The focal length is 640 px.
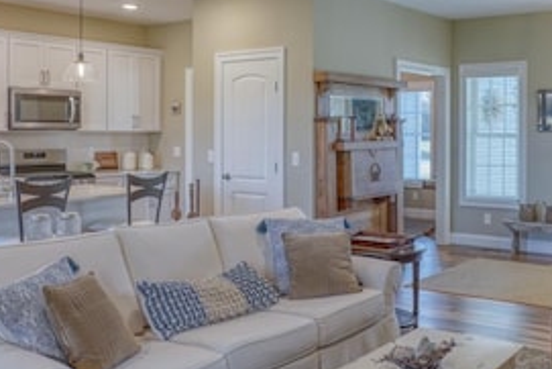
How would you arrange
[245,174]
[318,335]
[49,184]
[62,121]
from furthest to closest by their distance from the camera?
[62,121], [245,174], [49,184], [318,335]

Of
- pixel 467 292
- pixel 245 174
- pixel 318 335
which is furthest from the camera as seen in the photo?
pixel 245 174

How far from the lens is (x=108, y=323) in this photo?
273 cm

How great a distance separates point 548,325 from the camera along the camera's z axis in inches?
174

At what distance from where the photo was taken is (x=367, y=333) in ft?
11.8

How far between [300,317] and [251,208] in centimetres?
314

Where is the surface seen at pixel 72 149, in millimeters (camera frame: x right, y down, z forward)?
(-2272, -424, 7974)

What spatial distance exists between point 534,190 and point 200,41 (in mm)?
4061

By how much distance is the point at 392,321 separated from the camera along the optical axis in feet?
12.4

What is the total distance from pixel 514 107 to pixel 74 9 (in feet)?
17.0

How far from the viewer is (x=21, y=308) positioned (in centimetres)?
265

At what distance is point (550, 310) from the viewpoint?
15.5ft

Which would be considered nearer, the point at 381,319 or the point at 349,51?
the point at 381,319

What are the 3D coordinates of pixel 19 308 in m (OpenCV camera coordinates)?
(-0.92, 0.45, 2.65)

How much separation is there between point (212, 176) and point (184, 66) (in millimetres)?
2148

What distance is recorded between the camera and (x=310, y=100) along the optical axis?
5.70 metres

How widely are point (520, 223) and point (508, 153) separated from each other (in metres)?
0.95

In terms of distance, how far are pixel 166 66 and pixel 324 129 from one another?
133 inches

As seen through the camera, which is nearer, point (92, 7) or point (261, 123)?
point (261, 123)

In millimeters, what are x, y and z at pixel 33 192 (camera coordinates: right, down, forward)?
(-1447, 35, 4322)

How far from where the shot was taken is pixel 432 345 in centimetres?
263

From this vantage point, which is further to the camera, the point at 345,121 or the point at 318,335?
the point at 345,121

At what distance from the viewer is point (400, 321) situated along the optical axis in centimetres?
447
